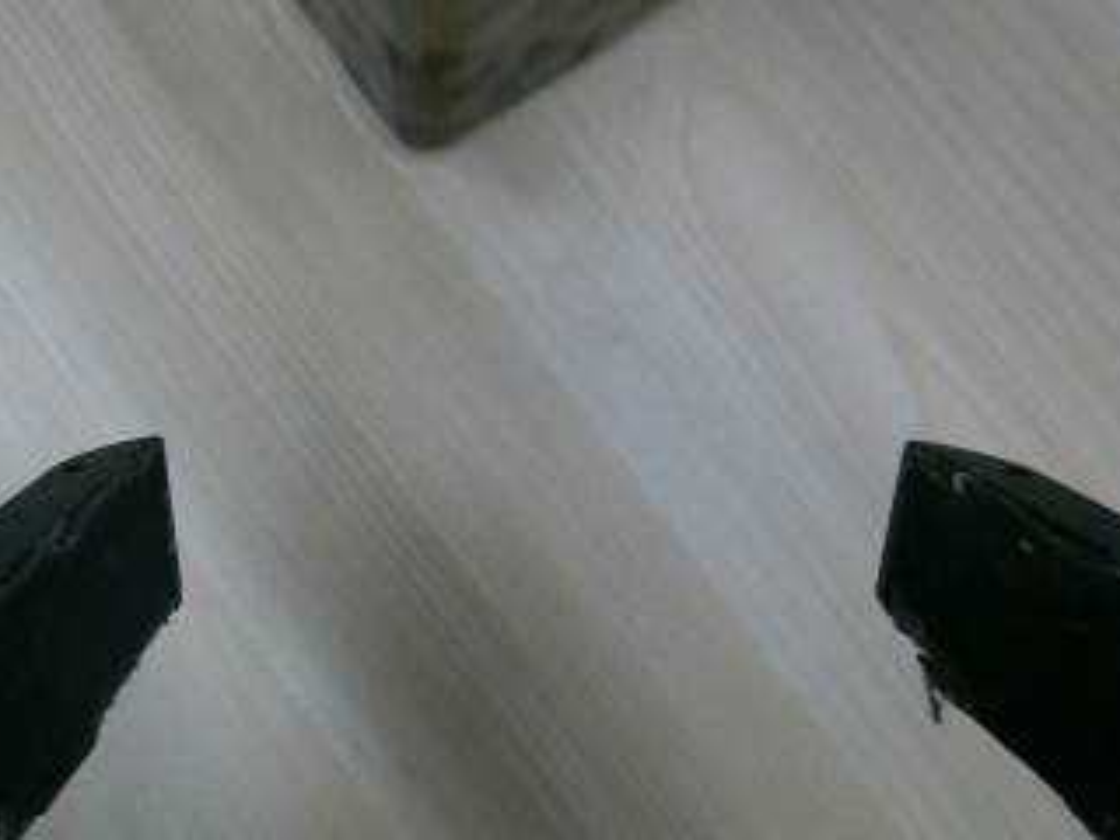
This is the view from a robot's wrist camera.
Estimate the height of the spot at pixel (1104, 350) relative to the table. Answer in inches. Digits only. 0.0
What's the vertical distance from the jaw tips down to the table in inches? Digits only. 1.8
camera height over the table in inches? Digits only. 6.1
